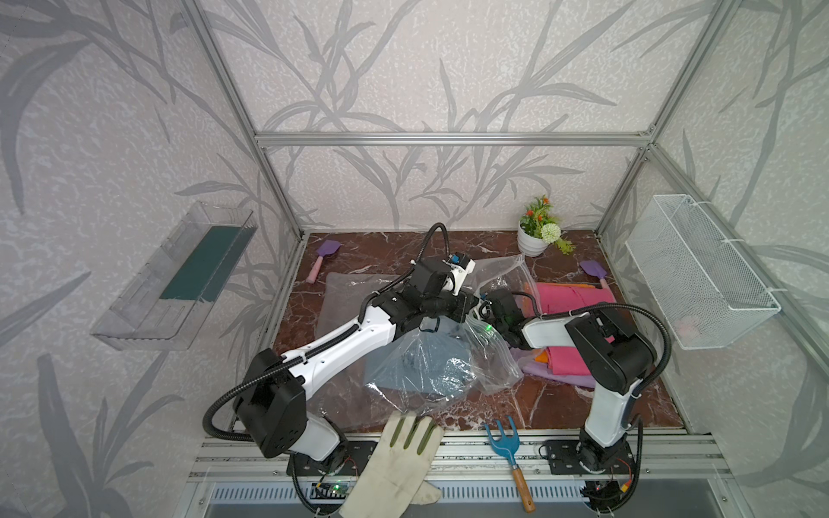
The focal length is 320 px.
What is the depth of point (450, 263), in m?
0.69
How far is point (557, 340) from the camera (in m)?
0.63
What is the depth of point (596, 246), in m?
1.19
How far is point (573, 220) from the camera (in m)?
1.25
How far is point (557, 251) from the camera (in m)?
1.07
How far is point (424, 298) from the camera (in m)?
0.60
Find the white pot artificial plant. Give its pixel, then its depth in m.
(538, 227), 1.030 m
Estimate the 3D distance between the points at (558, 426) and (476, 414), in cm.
20.9
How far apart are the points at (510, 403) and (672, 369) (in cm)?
49.5
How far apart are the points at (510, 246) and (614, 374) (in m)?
0.73
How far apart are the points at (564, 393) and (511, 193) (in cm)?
67.6
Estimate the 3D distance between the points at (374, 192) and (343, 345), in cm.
75.2
